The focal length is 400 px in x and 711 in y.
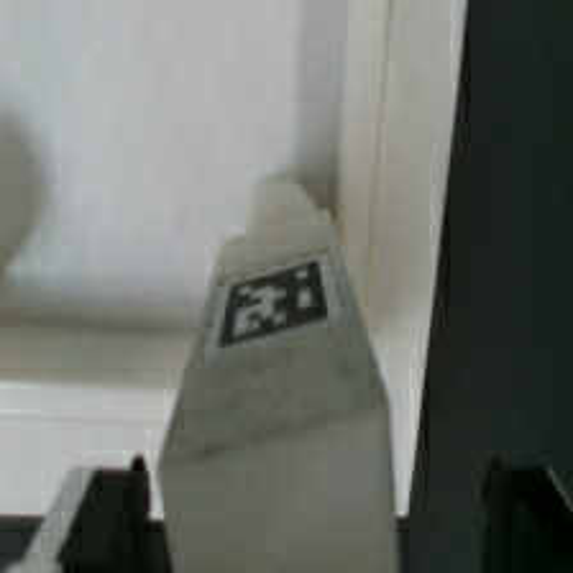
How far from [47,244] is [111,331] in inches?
1.04

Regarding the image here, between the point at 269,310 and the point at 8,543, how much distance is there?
0.15 meters

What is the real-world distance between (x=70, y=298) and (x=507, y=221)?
0.519ft

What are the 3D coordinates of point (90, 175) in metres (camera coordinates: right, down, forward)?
(-0.067, -0.020, 0.135)

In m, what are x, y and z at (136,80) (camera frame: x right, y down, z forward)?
(-0.050, -0.036, 0.131)

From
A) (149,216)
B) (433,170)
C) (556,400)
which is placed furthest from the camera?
(556,400)

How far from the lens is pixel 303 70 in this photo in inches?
5.24

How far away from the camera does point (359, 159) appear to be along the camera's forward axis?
0.379 feet

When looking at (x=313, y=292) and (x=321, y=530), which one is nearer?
(x=321, y=530)

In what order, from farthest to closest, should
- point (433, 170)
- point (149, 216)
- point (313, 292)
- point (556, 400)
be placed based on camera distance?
point (556, 400) → point (149, 216) → point (433, 170) → point (313, 292)

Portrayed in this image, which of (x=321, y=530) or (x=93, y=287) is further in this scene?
(x=93, y=287)

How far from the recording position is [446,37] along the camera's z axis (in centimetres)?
11.0

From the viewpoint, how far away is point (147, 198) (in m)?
0.14

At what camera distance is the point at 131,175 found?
0.14 metres

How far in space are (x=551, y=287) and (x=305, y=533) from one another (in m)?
0.14

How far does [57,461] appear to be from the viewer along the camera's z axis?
0.418 ft

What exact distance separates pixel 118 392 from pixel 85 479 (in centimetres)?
4.9

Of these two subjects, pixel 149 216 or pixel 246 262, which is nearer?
pixel 246 262

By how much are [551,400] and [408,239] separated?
0.299ft

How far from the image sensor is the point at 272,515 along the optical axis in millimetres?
51

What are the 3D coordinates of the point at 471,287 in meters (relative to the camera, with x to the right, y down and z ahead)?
(0.069, 0.001, 0.154)

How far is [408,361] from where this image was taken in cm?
12.9

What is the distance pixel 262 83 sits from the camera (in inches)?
5.24
